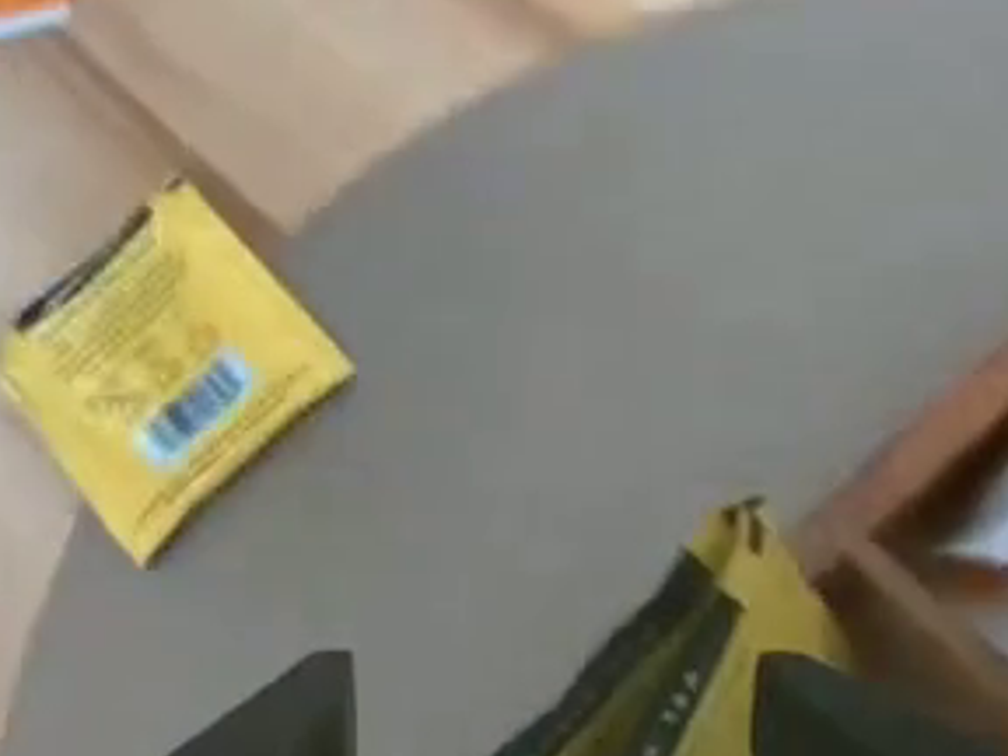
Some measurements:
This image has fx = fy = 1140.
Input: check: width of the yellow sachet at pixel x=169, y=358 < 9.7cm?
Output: yes
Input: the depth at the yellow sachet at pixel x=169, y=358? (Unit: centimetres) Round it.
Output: 26cm
